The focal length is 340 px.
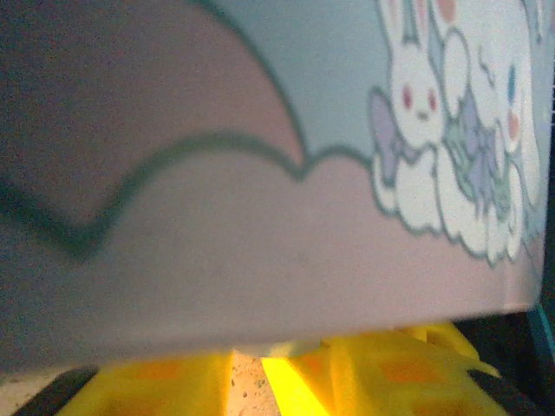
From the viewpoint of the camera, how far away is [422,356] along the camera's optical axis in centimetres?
6.7

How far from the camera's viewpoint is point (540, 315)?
0.12 meters

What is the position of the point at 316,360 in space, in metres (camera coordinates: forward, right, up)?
(0.101, 0.012, -0.046)

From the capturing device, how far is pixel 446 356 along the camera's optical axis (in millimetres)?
67

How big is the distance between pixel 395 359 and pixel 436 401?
0.01m

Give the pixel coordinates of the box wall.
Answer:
(261, 217)

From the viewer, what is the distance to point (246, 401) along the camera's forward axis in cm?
12.6

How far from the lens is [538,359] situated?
0.11 meters

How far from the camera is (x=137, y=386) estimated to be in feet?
0.19

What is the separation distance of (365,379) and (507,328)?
9.3 centimetres

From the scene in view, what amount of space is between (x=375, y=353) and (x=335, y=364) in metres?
0.01

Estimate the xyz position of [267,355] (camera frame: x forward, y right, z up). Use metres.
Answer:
(0.108, -0.003, -0.048)

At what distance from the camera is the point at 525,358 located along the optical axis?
0.11 metres

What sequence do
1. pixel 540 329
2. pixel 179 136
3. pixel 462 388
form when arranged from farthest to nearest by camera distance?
pixel 540 329 → pixel 462 388 → pixel 179 136

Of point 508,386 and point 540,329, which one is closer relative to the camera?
point 508,386

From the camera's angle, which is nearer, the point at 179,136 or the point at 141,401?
the point at 179,136

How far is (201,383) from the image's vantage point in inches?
2.28

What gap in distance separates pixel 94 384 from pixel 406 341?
0.201 feet
